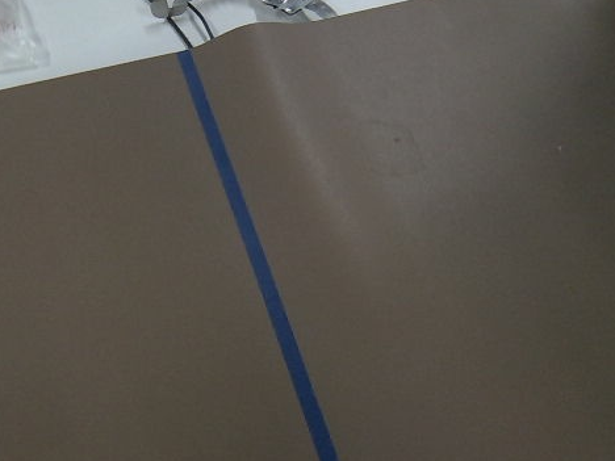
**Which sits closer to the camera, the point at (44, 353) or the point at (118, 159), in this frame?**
the point at (44, 353)

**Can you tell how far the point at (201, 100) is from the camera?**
42.5 cm

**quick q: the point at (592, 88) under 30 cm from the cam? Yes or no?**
no

